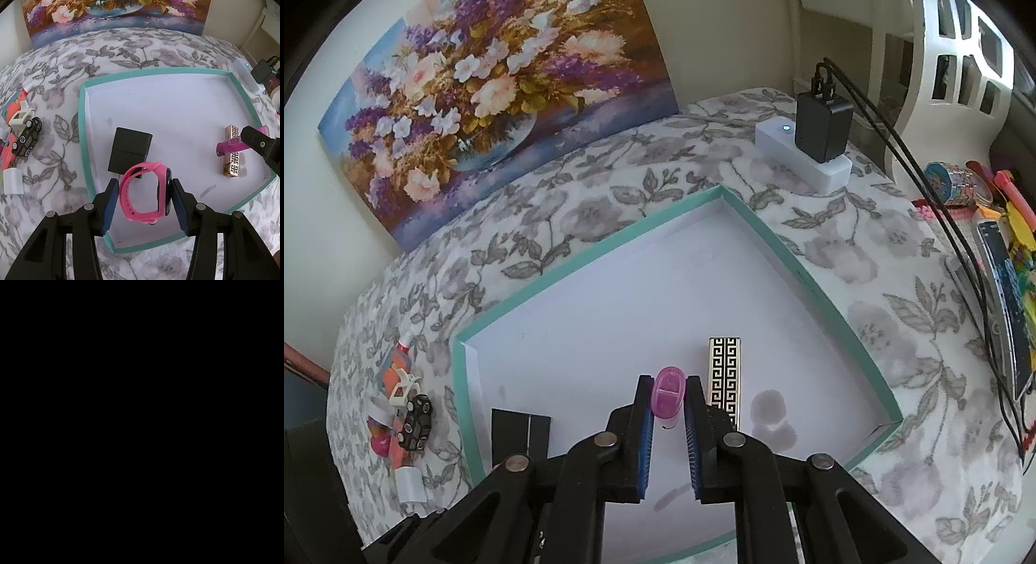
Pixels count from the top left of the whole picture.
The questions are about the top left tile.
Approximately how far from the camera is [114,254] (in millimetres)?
123

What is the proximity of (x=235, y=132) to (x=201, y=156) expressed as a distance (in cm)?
7.4

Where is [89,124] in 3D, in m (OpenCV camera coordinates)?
(-0.071, -0.023, 0.177)

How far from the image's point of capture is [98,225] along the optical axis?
0.196 feet

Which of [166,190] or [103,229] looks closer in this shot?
[103,229]

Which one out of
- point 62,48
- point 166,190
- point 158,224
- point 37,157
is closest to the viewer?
point 166,190

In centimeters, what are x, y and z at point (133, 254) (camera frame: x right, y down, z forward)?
(-1.0, 14.7, 12.4)

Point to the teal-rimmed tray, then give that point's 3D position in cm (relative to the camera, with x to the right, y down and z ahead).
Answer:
[83, 138], at (-6.8, -0.3, 14.9)

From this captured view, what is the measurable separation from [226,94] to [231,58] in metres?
0.206

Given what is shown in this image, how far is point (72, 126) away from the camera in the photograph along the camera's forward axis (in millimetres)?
180

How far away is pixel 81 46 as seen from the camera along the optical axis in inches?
9.99

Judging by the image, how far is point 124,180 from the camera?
11.5cm

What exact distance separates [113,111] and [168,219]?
0.544 ft

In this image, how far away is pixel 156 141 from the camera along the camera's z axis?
17.4 cm

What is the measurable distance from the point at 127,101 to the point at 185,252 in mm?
236

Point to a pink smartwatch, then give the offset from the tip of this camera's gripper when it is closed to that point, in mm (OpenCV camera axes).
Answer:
(147, 194), offset (6, 23, 24)

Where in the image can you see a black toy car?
(27, 137)

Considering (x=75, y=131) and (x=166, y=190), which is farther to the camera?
(x=75, y=131)

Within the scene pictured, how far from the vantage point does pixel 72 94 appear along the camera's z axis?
0.199 meters

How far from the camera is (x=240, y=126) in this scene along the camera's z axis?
0.192 metres

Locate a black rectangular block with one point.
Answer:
[130,152]
